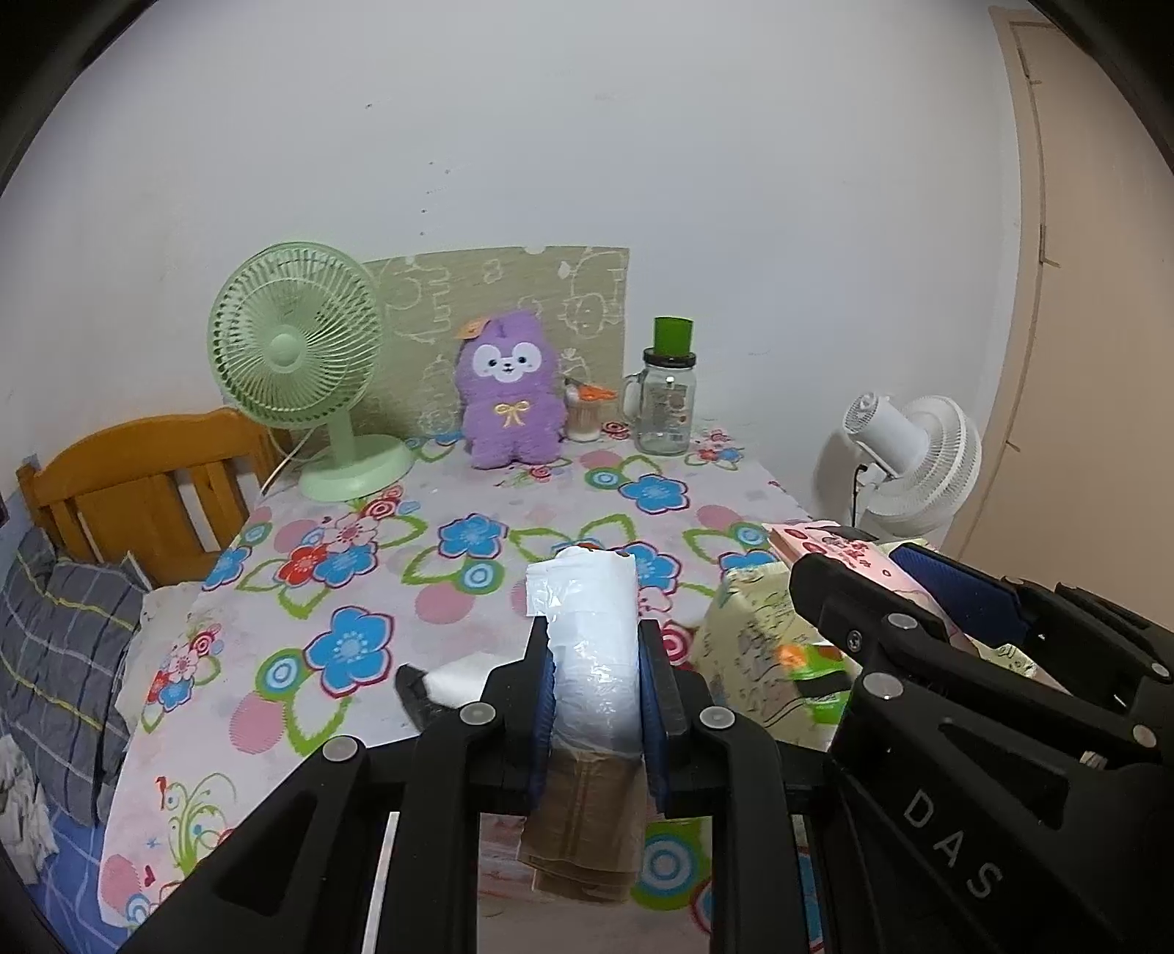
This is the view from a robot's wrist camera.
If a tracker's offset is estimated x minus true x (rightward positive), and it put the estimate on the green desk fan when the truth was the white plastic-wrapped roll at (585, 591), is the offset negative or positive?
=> negative
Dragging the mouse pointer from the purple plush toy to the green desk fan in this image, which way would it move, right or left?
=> left
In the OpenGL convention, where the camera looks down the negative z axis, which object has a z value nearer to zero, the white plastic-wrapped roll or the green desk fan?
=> the white plastic-wrapped roll
